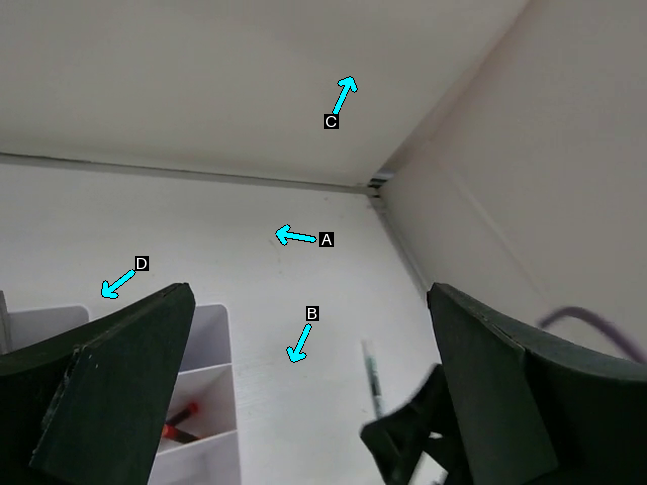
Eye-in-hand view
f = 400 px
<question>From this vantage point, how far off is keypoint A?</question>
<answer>61.5 centimeters</answer>
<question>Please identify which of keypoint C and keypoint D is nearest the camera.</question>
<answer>keypoint D</answer>
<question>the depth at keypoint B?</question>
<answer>49.8 centimeters</answer>
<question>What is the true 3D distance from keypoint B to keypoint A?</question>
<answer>20.3 centimeters</answer>
